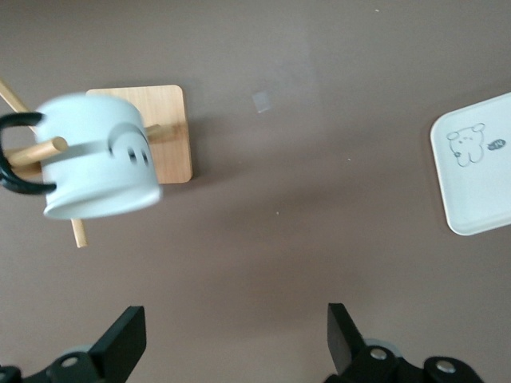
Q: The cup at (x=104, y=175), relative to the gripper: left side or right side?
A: Left.
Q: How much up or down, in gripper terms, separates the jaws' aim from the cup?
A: 2.8in up.
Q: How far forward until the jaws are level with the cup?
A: 2.2in.
